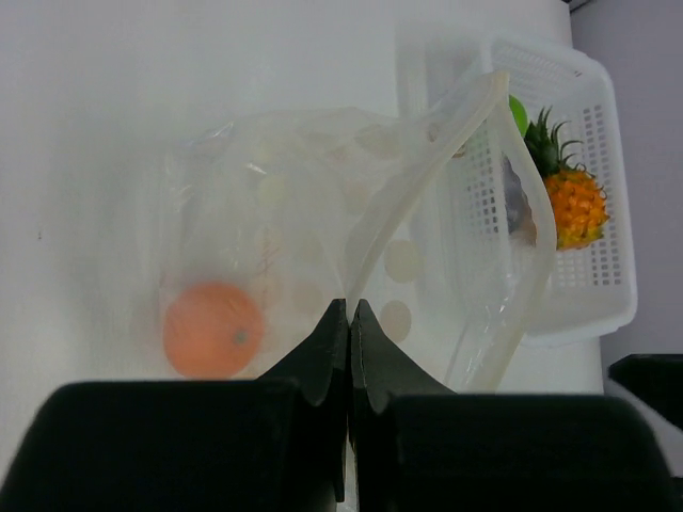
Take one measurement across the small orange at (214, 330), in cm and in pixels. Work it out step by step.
Real size ≈ 8.2 cm
Edge pixels: (163, 330), (264, 330)
Size in pixels = 264 − 163 = 101 px
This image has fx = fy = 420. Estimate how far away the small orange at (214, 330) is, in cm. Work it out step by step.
Depth = focal length × real size ÷ size in pixels = 420 × 8.2 ÷ 101 = 34.1 cm
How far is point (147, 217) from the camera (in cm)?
34.1
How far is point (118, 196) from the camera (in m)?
0.331
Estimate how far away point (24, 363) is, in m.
0.291
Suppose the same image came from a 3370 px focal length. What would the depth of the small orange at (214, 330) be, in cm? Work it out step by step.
Depth = focal length × real size ÷ size in pixels = 3370 × 8.2 ÷ 101 = 273.6 cm
